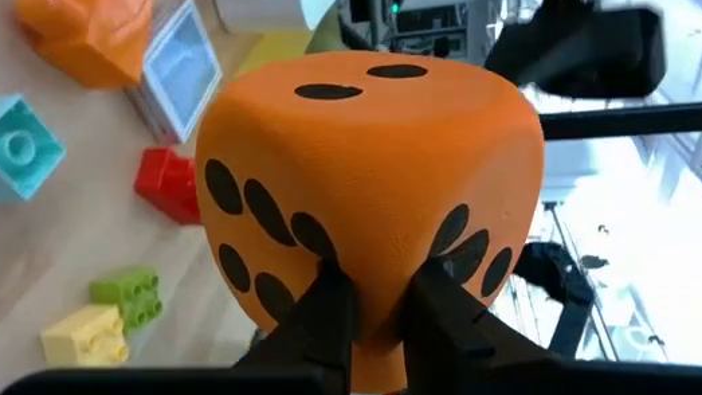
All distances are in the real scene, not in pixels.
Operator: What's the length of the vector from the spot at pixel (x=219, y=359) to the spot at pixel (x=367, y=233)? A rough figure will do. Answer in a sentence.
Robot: The estimated distance from the spot at pixel (x=367, y=233) to the spot at pixel (x=219, y=359) is 0.33 meters.
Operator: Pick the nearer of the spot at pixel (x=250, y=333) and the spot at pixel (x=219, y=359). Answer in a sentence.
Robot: Weighing the spot at pixel (x=250, y=333) against the spot at pixel (x=219, y=359) for camera distance, the nearer is the spot at pixel (x=219, y=359).
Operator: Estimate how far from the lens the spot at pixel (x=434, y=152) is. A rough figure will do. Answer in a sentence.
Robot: The spot at pixel (x=434, y=152) lies at roughly 0.09 meters from the camera.
